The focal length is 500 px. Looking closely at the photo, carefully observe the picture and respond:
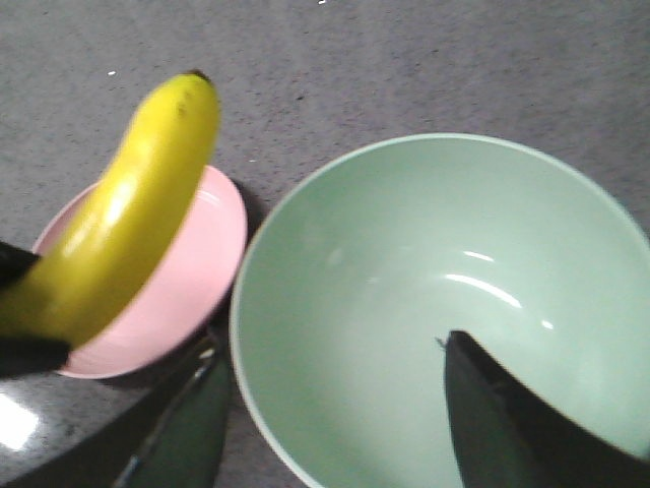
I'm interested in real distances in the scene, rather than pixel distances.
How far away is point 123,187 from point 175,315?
216 millimetres

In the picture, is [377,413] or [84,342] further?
[377,413]

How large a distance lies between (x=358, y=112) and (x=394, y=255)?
182mm

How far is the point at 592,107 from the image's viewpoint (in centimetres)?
39.1

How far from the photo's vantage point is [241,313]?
257 millimetres

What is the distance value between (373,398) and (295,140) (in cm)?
25.4

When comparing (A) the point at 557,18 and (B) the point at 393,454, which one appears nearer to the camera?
(B) the point at 393,454

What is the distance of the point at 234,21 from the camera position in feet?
2.01

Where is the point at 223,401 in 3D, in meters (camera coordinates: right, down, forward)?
(-0.023, 0.037, 0.109)

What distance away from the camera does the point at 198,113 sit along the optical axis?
184mm

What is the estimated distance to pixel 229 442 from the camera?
0.31 m

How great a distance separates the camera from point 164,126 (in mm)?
178

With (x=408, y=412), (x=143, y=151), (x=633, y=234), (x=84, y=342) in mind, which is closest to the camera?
(x=143, y=151)

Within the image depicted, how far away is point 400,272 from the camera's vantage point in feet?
1.08

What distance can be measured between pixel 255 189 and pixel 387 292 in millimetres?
169

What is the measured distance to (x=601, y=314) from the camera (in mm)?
241

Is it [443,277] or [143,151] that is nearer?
[143,151]

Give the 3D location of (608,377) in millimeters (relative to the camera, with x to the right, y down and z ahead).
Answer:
(124, 64, 223)

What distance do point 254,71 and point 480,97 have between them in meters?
0.24

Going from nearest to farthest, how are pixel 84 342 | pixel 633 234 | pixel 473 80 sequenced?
pixel 84 342 < pixel 633 234 < pixel 473 80

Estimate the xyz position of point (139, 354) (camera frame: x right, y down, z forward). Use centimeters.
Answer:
(-13.5, 8.6, 35.7)

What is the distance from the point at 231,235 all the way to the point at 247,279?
0.13m

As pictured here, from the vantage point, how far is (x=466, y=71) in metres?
0.45
